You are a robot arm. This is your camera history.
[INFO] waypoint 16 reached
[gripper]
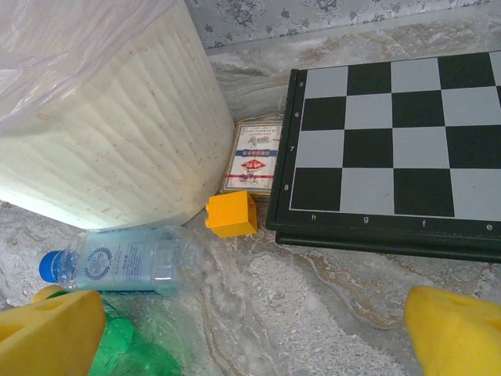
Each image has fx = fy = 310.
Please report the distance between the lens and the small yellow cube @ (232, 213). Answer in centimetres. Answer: 27.9
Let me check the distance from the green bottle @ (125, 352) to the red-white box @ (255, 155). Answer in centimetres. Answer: 20.7
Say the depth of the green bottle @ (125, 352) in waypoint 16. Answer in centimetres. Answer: 23.2
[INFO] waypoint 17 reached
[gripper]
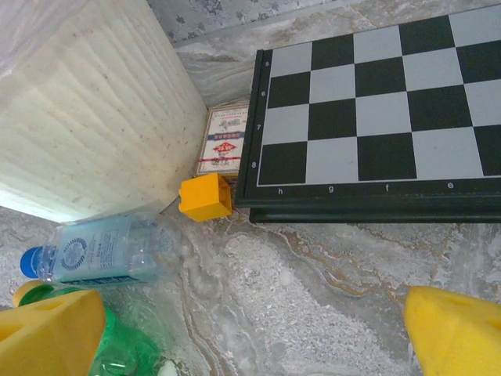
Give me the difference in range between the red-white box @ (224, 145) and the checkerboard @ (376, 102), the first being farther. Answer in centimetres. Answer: 6.3
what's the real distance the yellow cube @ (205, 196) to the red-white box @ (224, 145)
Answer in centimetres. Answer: 6.4
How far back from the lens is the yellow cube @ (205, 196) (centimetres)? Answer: 27.9
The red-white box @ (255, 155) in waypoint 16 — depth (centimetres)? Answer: 31.7
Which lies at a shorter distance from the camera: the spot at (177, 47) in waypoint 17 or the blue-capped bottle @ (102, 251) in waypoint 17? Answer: blue-capped bottle @ (102, 251) in waypoint 17
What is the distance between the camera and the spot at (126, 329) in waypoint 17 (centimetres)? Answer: 24.6
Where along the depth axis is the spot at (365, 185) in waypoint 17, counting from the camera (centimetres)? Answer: 22.4
